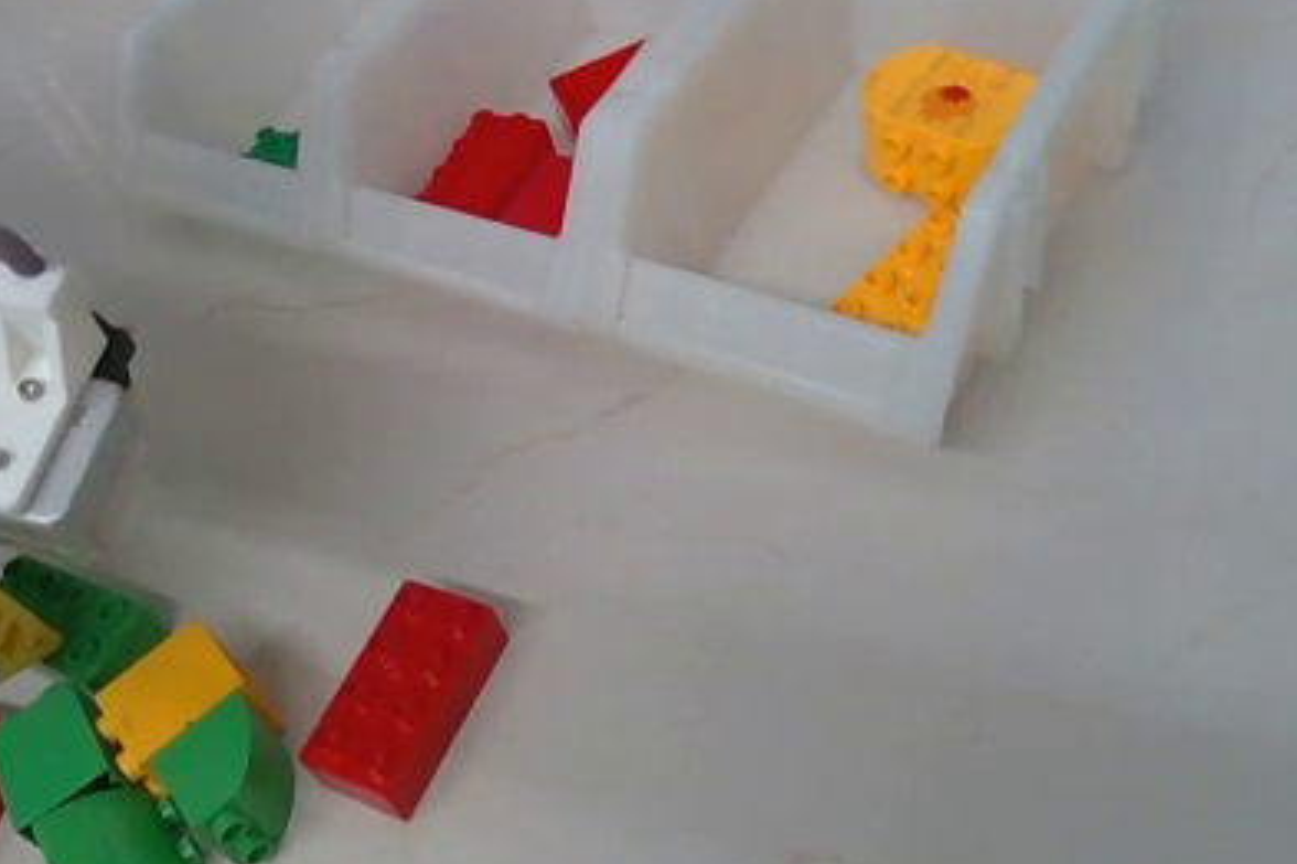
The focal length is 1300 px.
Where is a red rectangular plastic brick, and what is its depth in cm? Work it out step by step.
Location: (382, 739)
Opposite edges: (351, 794), (459, 597)
Size in pixels = √((459 - 351)² + (794 - 597)²) = 225 px
Actual size ≈ 6.4 cm
Depth = focal length · actual size / size in pixels = 1300 · 6.4 / 225 = 37.0 cm
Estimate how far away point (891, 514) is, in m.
0.377
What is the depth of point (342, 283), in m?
0.516
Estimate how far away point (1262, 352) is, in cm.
37.2
